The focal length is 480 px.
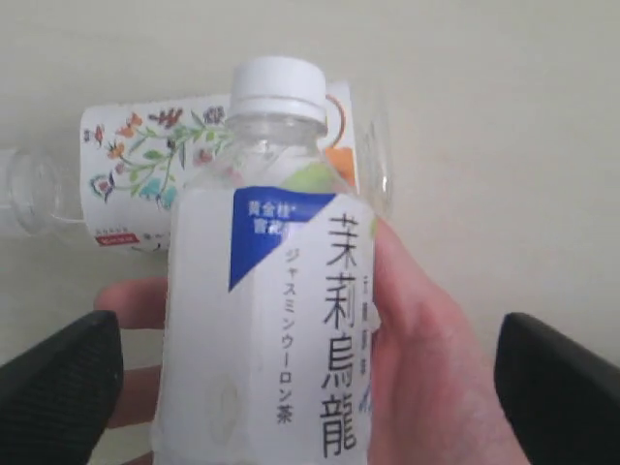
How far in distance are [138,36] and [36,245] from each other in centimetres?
12.9

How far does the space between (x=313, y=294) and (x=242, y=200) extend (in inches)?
1.07

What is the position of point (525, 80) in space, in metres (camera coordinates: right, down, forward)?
(0.117, -0.072, 0.260)

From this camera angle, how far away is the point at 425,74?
0.26 metres

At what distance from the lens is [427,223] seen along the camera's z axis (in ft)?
0.81

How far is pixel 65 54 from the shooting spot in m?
0.28

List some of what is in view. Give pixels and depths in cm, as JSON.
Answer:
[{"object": "blue-label bottle", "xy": [282, 292], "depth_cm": 10.6}, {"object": "floral bottle", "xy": [146, 165], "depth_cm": 19.5}, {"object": "table", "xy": [484, 97], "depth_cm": 25.9}]

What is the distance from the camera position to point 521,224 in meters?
0.24

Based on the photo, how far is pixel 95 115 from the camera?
0.670ft

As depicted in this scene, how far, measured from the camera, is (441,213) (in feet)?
0.81

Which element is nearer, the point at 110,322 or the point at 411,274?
the point at 110,322

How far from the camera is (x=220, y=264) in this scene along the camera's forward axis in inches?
4.27

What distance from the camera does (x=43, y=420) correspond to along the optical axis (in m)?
0.09

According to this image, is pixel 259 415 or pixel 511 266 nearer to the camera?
pixel 259 415

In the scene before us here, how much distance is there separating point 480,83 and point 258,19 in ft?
0.42

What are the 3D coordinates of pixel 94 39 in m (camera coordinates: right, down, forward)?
(-0.123, -0.101, 0.278)

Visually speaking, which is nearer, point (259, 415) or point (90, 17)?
point (259, 415)

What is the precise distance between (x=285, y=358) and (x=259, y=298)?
1.4cm
